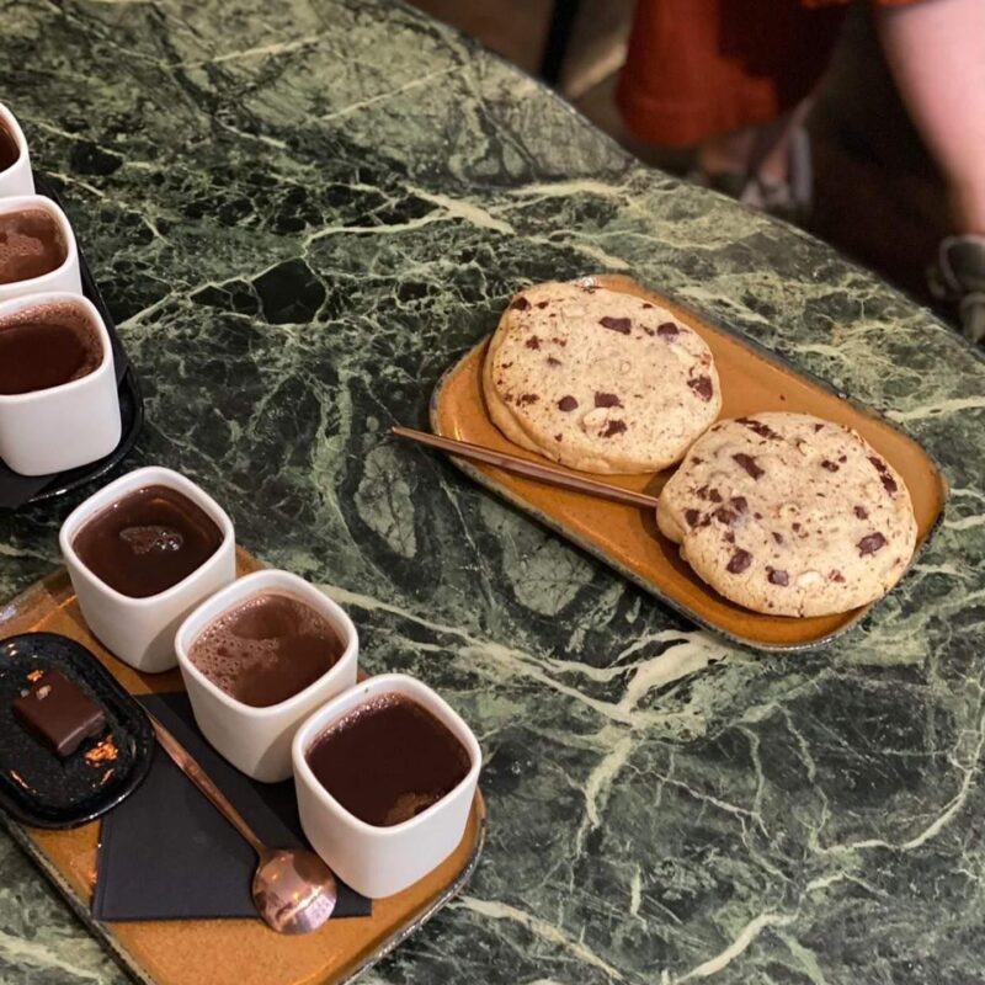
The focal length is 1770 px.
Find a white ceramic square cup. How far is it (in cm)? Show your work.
Position in the image: (369, 841)
Opposite edges: (377, 898), (387, 674)
Apparent size = √((387 − 377)² + (898 − 674)²) = 224 px
Real size ≈ 7.1 cm
Depth = focal length × real size ÷ apparent size = 1770 × 7.1 ÷ 224 = 56.1 cm
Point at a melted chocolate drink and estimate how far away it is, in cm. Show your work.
Position in the image: (388, 761)
Opposite edges: (308, 763), (468, 757)
Apparent size = √((468 − 308)² + (763 − 757)²) = 160 px
Real size ≈ 5.1 cm
Depth = focal length × real size ÷ apparent size = 1770 × 5.1 ÷ 160 = 56.4 cm
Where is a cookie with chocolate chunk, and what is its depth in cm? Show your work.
Position in the image: (791, 515)
Opposite edges: (665, 485), (914, 544)
Apparent size = √((914 − 665)² + (544 − 485)²) = 256 px
Real size ≈ 9.8 cm
Depth = focal length × real size ÷ apparent size = 1770 × 9.8 ÷ 256 = 67.8 cm
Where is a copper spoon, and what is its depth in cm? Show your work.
Position in the image: (528, 468)
Opposite edges: (393, 429), (656, 505)
Apparent size = √((656 − 393)² + (505 − 429)²) = 274 px
Real size ≈ 10.8 cm
Depth = focal length × real size ÷ apparent size = 1770 × 10.8 ÷ 274 = 69.8 cm
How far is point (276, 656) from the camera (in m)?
0.582
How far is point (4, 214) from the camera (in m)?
0.688
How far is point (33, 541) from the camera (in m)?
0.664
